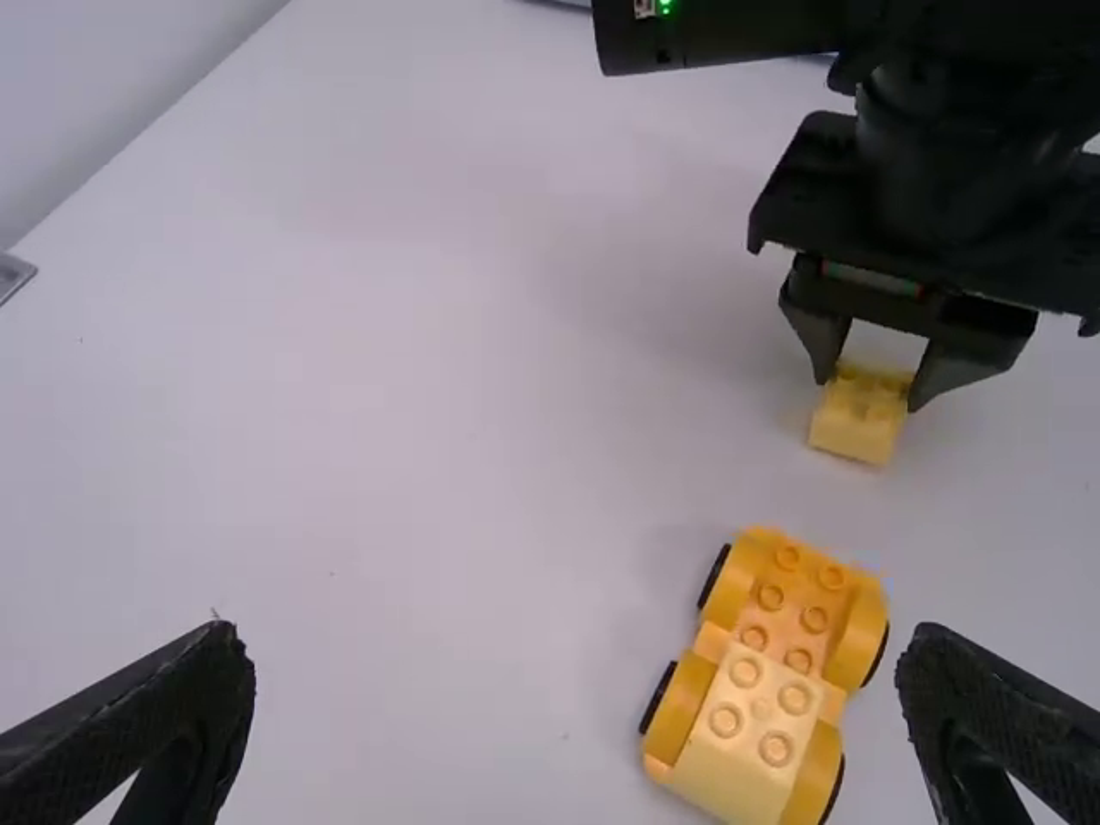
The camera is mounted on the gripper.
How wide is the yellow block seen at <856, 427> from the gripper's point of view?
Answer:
Approximately 3.2 cm.
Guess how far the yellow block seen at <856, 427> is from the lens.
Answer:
Its depth is about 26.8 cm.
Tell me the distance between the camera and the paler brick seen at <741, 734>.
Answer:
19.8 cm or so.
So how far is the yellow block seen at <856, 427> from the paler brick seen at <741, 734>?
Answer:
13.1 cm
